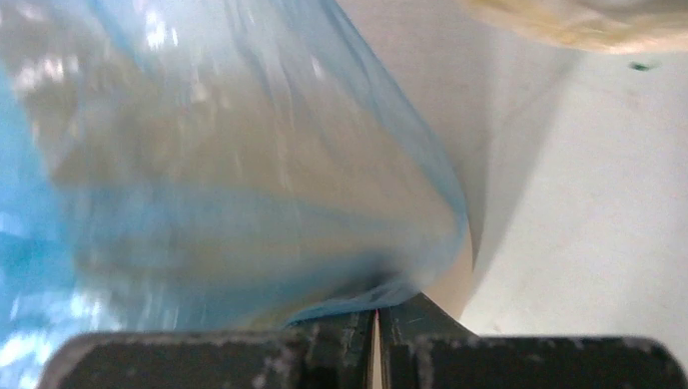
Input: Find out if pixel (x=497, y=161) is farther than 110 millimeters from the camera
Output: yes
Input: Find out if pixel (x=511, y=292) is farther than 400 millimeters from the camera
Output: no
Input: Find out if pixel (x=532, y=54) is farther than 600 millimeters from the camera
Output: no
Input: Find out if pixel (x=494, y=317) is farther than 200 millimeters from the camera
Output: yes
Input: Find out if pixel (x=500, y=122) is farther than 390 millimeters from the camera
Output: no
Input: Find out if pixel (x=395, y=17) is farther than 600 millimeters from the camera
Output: no
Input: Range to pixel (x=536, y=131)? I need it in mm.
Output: 260 millimeters
